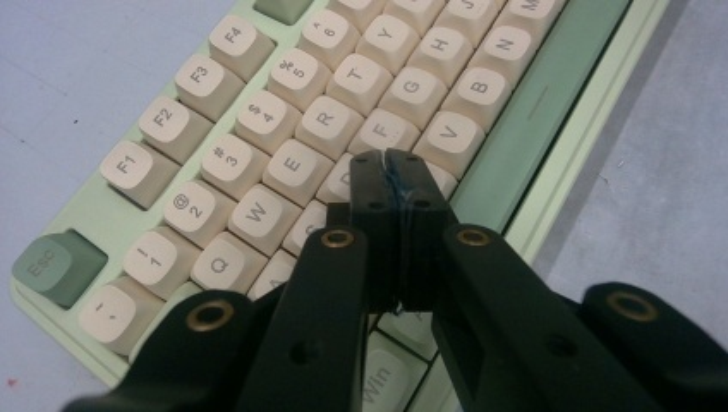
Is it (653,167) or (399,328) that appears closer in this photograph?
(399,328)

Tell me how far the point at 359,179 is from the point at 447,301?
36mm

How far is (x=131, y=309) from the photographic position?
107mm

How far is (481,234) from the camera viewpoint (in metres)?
0.079

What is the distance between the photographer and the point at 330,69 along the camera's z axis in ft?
0.428

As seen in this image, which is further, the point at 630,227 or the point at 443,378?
the point at 630,227

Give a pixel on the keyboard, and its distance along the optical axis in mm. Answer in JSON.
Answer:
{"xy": [284, 121], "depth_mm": 122}

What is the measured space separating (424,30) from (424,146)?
0.048m

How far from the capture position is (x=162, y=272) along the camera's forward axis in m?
0.110

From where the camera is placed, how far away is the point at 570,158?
116mm

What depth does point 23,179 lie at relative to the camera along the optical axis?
0.174m

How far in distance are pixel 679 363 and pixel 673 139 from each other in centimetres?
11.5

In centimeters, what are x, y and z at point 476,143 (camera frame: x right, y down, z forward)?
(3.5, -2.0, 11.5)

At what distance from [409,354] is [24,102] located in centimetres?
22.8

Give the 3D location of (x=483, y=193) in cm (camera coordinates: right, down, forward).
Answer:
(3.5, -0.4, 10.9)

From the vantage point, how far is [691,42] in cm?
14.4

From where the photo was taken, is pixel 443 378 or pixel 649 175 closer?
pixel 443 378

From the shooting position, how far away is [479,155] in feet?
0.381
